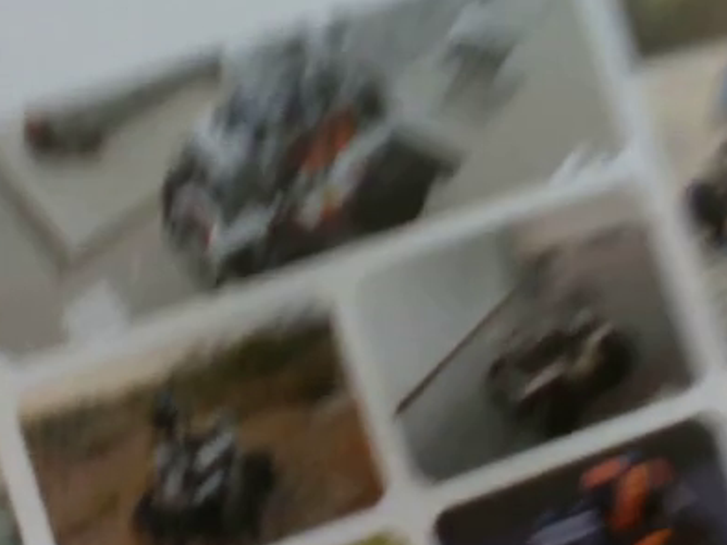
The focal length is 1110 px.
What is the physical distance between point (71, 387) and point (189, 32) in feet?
0.187

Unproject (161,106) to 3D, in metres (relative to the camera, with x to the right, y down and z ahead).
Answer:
(-0.030, -0.025, 0.172)

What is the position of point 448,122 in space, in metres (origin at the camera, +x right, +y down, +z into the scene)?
(0.013, -0.024, 0.177)

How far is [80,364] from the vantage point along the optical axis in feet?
0.535

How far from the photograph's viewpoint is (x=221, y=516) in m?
0.160

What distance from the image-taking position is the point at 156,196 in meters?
0.169

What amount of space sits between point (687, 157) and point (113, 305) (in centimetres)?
9.5

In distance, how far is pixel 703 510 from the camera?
172 mm

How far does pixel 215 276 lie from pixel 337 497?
3.8 cm

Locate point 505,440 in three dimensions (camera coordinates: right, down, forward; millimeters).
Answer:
(22, 26, 168)

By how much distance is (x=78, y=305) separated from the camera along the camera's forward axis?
0.165 metres

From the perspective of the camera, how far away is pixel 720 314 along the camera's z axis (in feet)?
0.589

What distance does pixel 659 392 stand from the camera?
0.174 metres

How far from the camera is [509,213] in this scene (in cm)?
17.6

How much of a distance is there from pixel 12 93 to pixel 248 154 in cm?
3.6

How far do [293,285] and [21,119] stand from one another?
0.047 metres

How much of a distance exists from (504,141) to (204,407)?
63mm

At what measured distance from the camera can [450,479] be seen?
0.543ft
